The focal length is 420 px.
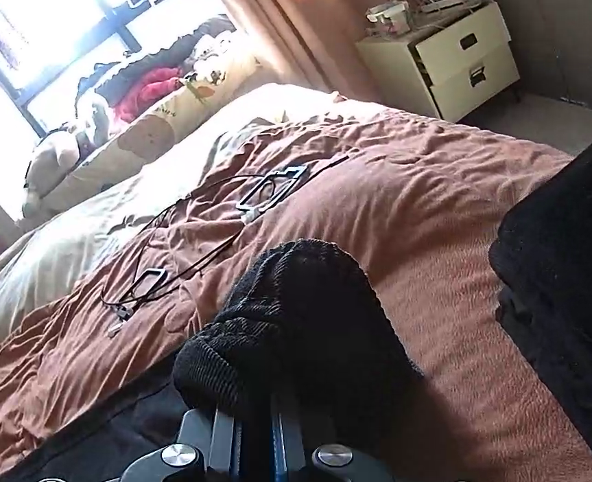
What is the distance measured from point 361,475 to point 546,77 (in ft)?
5.19

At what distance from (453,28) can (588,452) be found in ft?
4.37

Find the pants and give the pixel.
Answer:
(287, 323)

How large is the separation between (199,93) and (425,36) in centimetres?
84.6

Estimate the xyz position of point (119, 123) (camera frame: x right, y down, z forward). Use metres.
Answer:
(-0.707, -0.485, 1.636)

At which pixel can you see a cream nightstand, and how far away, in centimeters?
[452, 62], 124.9 centimeters

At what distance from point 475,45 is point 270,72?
2.513ft

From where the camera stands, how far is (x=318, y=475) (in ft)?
0.25

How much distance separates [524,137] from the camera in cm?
120.6

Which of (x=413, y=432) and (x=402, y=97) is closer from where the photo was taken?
(x=413, y=432)

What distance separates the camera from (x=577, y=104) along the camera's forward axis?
3.904 ft

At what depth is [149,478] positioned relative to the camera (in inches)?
2.69

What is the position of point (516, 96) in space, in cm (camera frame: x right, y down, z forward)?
(81.0, -53.2, 139.4)

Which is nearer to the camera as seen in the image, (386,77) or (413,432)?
(413,432)

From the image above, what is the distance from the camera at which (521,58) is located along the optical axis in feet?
4.27

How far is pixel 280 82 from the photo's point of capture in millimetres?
1594

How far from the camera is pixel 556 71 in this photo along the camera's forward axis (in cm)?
119.3

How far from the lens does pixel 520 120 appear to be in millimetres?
1286
